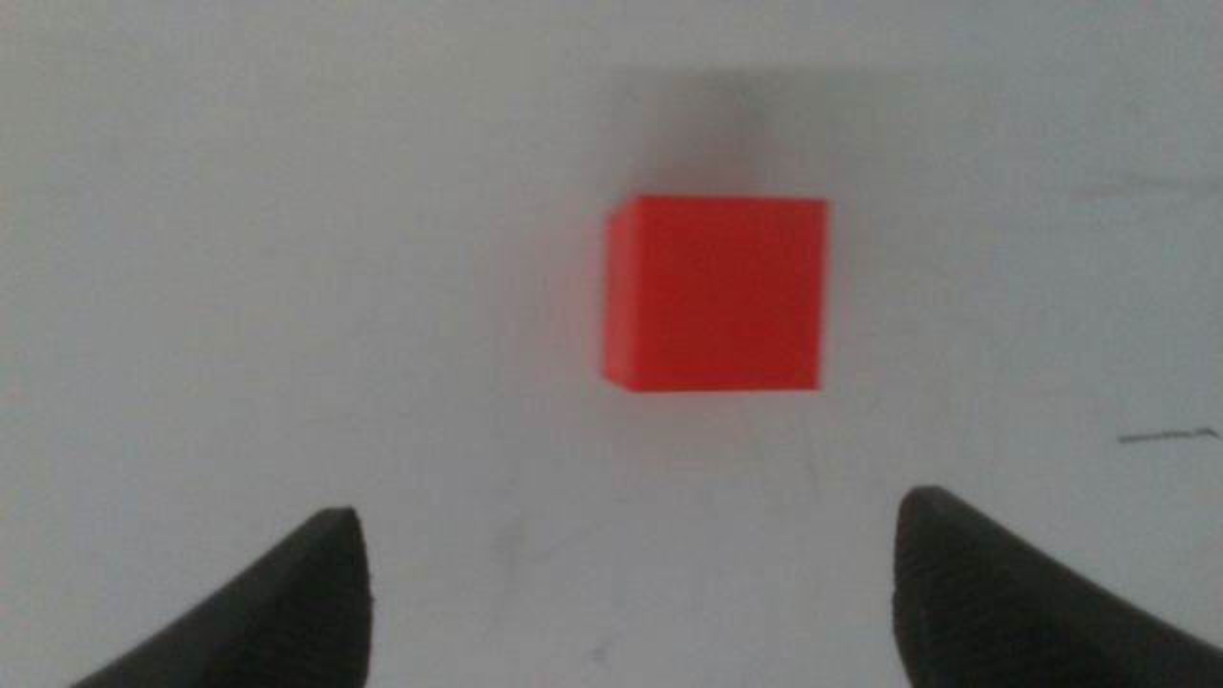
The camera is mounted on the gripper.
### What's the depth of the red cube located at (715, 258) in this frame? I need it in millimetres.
227

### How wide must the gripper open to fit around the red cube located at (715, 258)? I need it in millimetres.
60

